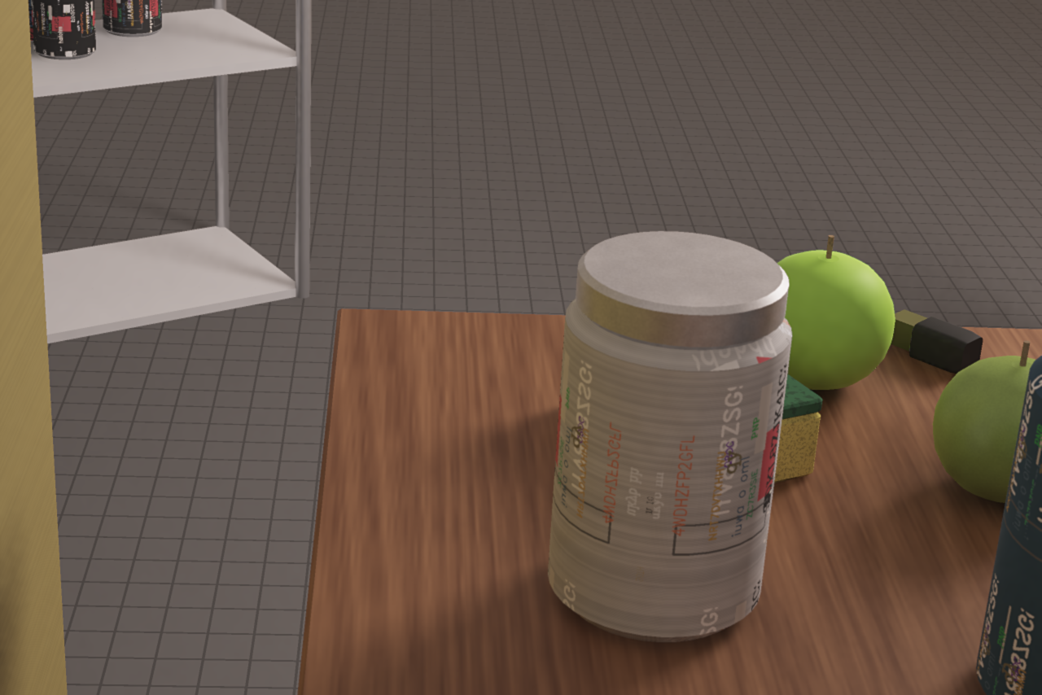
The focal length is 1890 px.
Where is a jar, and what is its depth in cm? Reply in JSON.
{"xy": [668, 434], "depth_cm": 60.8}
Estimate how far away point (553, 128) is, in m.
3.197
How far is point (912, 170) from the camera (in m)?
3.092
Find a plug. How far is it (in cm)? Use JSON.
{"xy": [936, 341], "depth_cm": 85.9}
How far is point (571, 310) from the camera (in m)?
0.633
